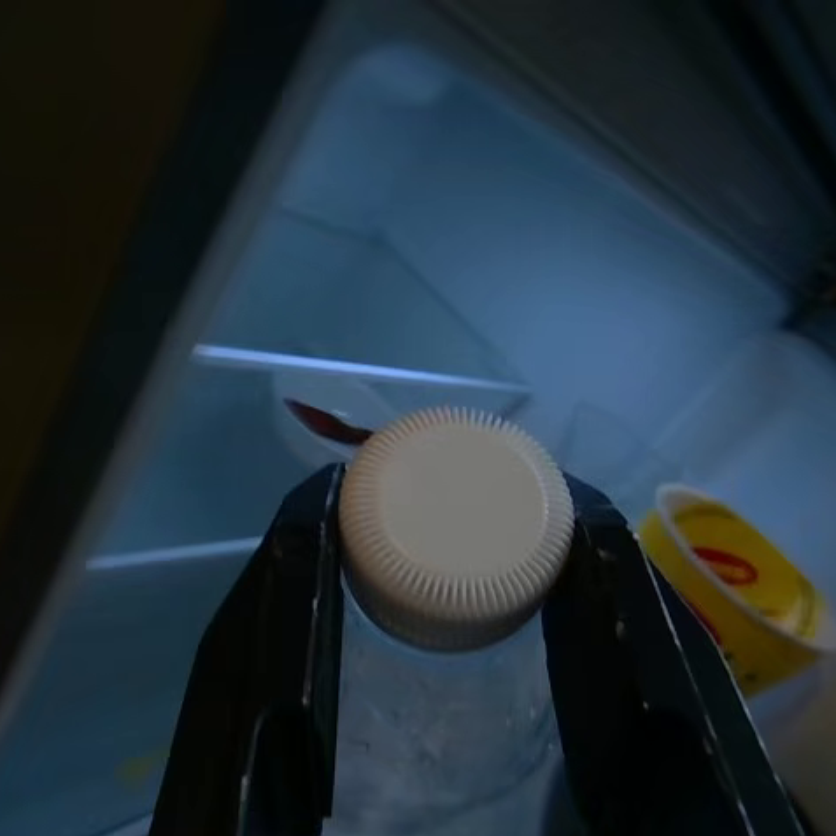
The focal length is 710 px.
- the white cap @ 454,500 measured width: 28 millimetres.
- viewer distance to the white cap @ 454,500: 88 millimetres.
